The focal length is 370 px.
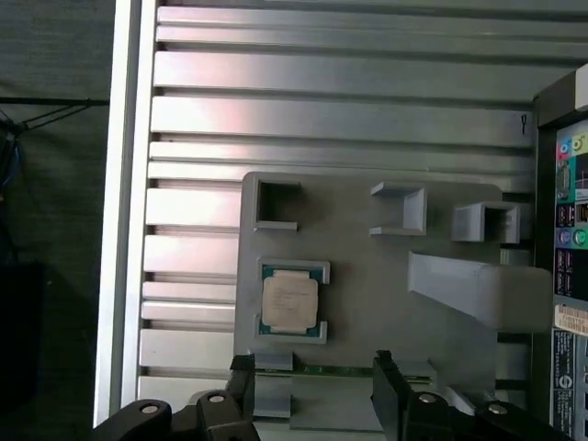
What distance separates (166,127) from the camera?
31.2 centimetres

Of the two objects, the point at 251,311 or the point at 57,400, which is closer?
the point at 251,311

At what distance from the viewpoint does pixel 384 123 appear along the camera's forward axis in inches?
12.28

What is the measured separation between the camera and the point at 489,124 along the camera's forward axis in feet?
1.022

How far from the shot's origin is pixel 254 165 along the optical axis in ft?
1.022

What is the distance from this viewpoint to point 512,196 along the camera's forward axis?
311mm

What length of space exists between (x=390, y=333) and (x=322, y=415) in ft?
0.286

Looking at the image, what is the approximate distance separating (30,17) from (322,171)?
1.405m

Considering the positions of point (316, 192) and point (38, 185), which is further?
point (38, 185)

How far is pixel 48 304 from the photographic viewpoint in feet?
3.738

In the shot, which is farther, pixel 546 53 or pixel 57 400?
pixel 57 400

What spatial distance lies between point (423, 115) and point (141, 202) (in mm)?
252

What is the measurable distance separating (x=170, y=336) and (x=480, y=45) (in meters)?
0.366

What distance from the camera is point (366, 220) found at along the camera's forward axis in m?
0.302

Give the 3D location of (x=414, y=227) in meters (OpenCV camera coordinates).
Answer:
(0.091, 0.002, 0.272)

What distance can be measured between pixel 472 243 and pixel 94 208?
1.162 meters

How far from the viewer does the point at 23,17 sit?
1193 mm

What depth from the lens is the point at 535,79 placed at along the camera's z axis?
31.2 cm

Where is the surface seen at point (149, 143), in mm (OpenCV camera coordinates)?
(-123, -69, 313)

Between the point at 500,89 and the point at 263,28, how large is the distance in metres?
0.212

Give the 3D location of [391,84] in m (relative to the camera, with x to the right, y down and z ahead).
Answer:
(0.086, -0.121, 0.313)
